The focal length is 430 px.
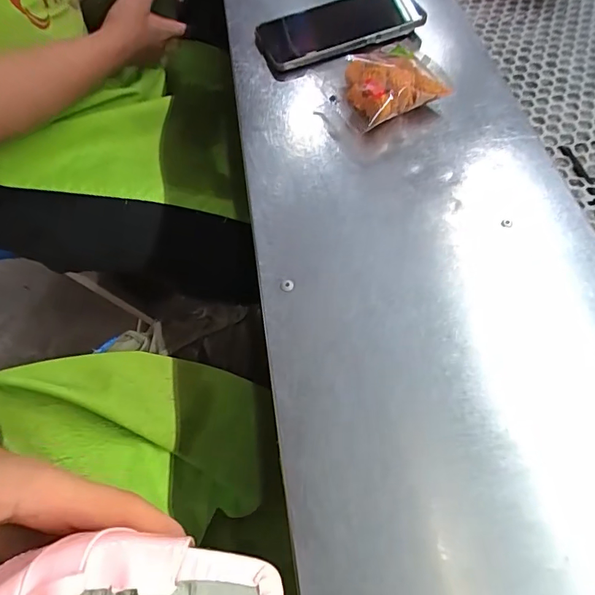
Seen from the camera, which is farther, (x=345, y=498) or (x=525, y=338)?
(x=525, y=338)

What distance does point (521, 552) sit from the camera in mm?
219

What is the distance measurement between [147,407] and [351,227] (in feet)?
0.780

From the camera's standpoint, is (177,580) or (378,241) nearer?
(177,580)

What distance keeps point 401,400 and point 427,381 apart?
2.1cm

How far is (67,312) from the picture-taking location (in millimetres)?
1309

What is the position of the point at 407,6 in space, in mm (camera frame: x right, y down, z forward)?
(122, -321, 473)

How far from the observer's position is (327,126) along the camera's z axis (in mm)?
382

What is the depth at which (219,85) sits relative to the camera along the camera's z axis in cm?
66.4

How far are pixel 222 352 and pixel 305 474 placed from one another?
23.1 cm

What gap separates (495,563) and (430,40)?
0.456 m

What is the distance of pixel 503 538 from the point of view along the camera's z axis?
0.222 metres

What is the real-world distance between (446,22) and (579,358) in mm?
357

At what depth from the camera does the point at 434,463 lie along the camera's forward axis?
0.242m

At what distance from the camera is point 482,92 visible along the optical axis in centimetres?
39.7

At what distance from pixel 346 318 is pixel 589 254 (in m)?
0.180

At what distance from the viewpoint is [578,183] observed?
35.7 centimetres

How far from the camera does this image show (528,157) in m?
0.351

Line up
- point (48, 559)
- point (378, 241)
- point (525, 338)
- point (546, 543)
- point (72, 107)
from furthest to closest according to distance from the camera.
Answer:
point (72, 107)
point (378, 241)
point (525, 338)
point (546, 543)
point (48, 559)

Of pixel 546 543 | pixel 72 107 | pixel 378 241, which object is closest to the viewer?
pixel 546 543

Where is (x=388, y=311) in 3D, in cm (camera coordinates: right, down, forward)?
(6.2, 1.0, 29.1)

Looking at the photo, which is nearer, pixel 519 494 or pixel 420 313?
pixel 519 494

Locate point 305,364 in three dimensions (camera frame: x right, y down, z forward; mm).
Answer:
(5, 43, 274)
